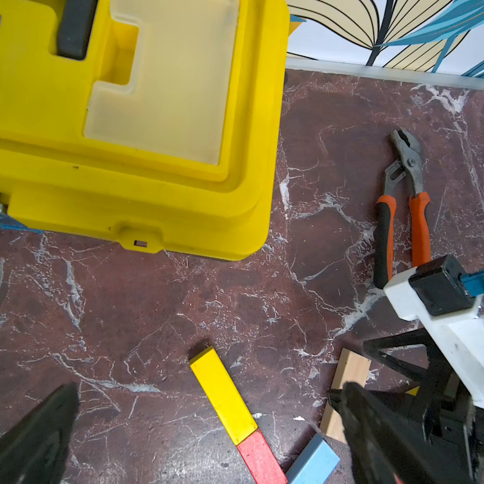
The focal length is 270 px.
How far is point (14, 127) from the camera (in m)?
0.13
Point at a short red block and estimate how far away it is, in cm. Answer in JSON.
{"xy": [261, 461], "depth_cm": 28.2}
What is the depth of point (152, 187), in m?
0.13
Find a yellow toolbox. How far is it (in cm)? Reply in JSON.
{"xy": [99, 109], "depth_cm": 13.5}
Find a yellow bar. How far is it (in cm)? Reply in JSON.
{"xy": [207, 365], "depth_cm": 28.5}
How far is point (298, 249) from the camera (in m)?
0.33
